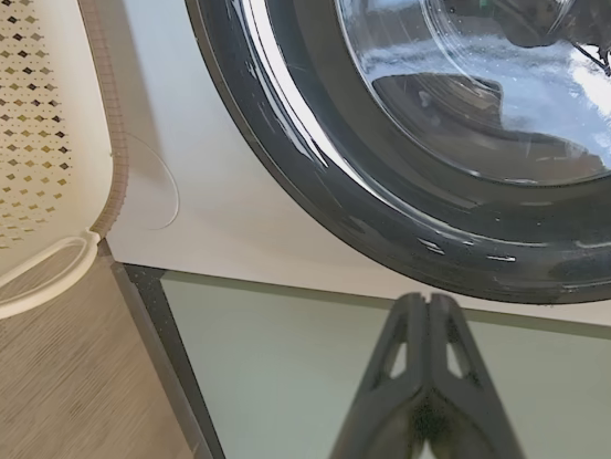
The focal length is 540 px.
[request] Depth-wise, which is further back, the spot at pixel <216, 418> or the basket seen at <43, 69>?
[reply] The spot at pixel <216, 418>, by depth.
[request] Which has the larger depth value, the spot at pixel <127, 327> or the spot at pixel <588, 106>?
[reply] The spot at pixel <127, 327> is deeper.
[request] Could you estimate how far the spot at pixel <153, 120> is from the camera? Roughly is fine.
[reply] Estimated at 52 centimeters.
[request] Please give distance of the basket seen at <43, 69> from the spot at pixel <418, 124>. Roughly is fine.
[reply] Estimated: 29 centimeters.
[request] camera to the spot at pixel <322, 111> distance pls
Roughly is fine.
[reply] Depth: 41 centimeters.
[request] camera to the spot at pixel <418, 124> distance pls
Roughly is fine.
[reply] I'd say 43 centimeters.
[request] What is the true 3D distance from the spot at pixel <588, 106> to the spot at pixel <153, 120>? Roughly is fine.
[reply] It's about 37 centimeters.
